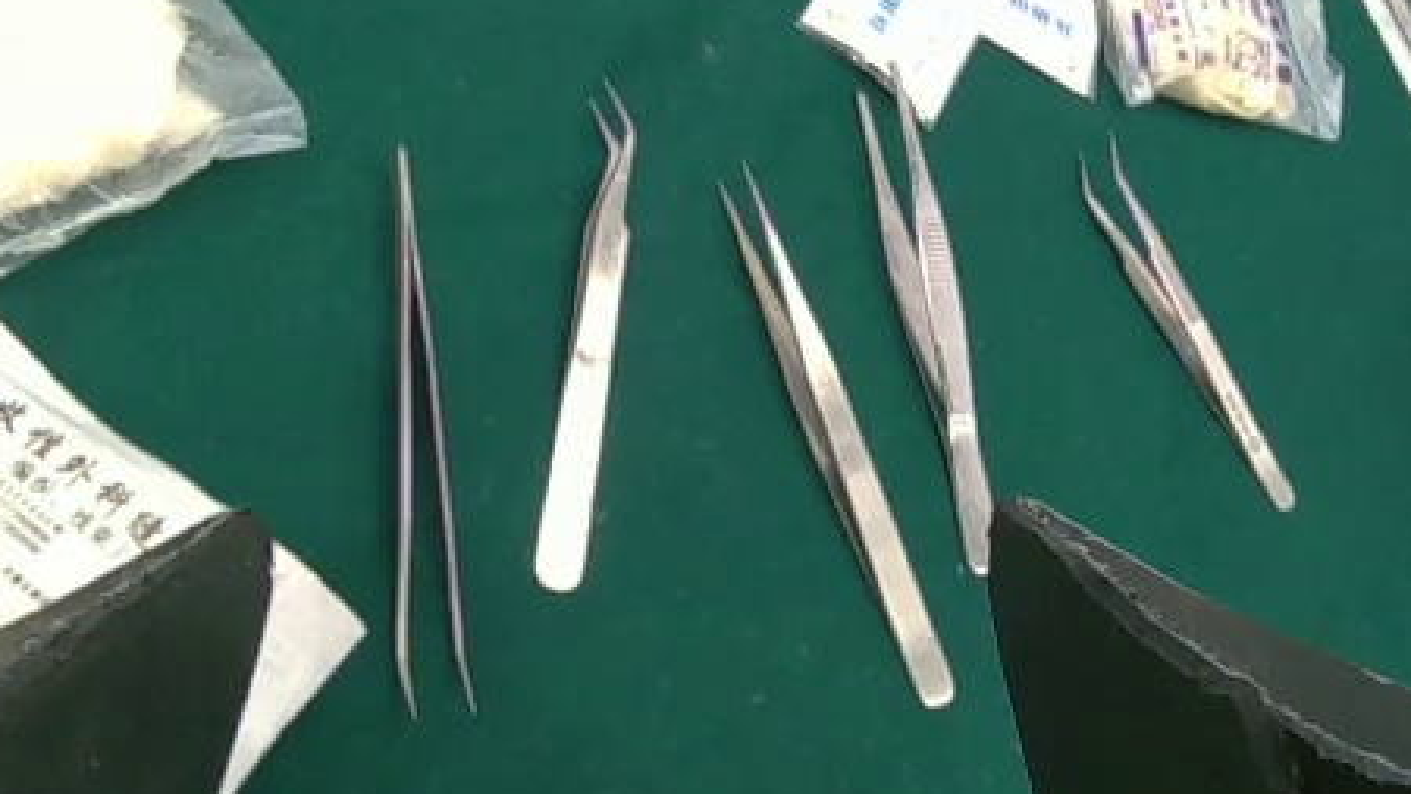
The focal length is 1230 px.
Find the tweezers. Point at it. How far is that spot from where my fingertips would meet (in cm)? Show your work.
Where the fingertips would meet: pixel (630, 523), depth ≈ 14.8 cm
Tweezers: pixel (807, 359), depth ≈ 29.1 cm
Ahead = object depth − fingertip depth = 29.1 − 14.8 = 14.3 cm
Right of the fingertips ≈ 3.4 cm
Down from the fingertips ≈ -1.5 cm
Total distance = √(ahead² + right² + down²) = √(14.3² + 3.4² + (-1.5)²) = 14.8 cm
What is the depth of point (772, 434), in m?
0.284
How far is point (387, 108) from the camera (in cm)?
27.7
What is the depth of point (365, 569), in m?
0.233
